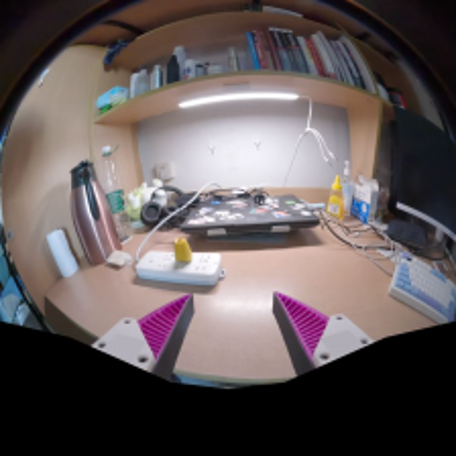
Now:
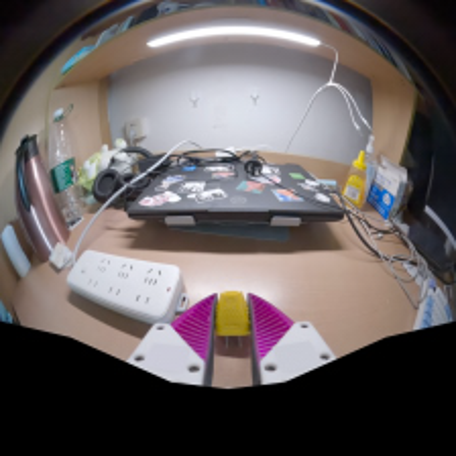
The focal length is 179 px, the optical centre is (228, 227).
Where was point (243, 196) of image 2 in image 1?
[254, 216]
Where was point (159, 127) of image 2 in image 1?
[185, 170]
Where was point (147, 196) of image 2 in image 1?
[192, 219]
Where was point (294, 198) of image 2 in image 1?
[286, 215]
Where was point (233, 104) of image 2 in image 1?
[241, 151]
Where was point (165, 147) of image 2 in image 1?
[193, 187]
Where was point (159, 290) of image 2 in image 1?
[210, 264]
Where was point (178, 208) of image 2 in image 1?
[215, 224]
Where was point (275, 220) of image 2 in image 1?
[274, 228]
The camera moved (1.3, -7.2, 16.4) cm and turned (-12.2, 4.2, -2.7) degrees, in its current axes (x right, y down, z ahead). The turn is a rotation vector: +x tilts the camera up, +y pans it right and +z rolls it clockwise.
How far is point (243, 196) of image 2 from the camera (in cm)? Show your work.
Same point in image 1: (254, 216)
Lens distortion: small
Corrected for the turn = (254, 216) rotated by (12.2, -4.2, 2.7) degrees = (243, 178)
Parallax in y = 178 - 196 = -18 px
Pixels from centre = 178 - 227 = -49 px
Depth = (focal length × move down - pixels from centre × move ahead) / parallax = (179 × (-7.2) - (-49) × 16.4) / (-18) = (-1288.8 - (-803.6)) / (-18) = -485.2 / (-18) = 27.0 cm
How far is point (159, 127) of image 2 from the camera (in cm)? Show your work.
Same point in image 1: (185, 170)
Lens distortion: too large to triangulate
Depth by eye ≈ 58.6 cm
